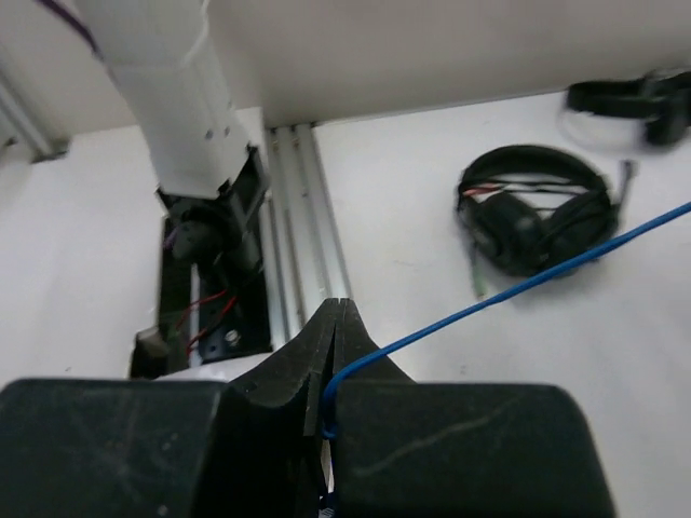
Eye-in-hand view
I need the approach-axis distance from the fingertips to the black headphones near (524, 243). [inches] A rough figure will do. 7
